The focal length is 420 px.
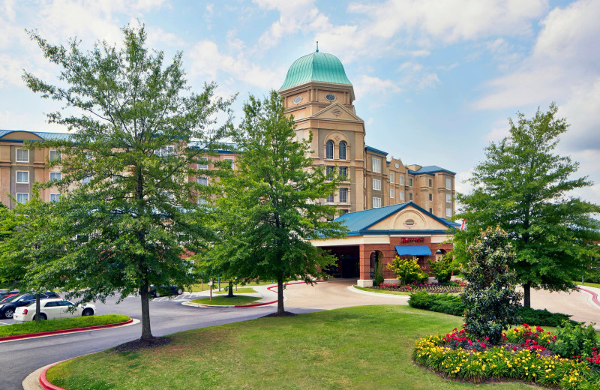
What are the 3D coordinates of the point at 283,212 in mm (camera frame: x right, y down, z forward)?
(-767, 838, 20078)

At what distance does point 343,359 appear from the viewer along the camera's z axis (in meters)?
13.5

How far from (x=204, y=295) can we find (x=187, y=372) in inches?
1013

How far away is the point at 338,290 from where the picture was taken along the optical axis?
125 feet

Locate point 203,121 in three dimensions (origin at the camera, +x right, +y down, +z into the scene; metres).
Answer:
(-3.81, -2.92, 16.69)

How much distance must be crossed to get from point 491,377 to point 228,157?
59.6 m

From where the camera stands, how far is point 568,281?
1992 cm

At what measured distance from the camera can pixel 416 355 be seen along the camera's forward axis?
12.8 m

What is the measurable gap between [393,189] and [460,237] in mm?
57033

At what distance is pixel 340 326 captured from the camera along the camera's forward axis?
60.4 feet

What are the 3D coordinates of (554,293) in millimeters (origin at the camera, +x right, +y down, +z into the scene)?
(21521, 8336, 35688)

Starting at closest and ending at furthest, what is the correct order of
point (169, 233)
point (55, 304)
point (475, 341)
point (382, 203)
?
1. point (475, 341)
2. point (169, 233)
3. point (55, 304)
4. point (382, 203)

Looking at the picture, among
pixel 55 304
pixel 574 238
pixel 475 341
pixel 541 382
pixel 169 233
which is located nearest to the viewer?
pixel 541 382

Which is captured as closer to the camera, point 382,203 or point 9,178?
point 9,178

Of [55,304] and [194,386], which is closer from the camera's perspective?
[194,386]

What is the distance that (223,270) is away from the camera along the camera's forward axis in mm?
21062

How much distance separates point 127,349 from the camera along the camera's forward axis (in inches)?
599

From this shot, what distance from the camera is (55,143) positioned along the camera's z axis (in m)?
14.4

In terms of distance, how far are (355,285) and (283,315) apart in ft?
66.7

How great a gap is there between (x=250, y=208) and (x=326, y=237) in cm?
482

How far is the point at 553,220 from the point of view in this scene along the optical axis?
20.3 meters

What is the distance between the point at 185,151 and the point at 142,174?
6.11ft
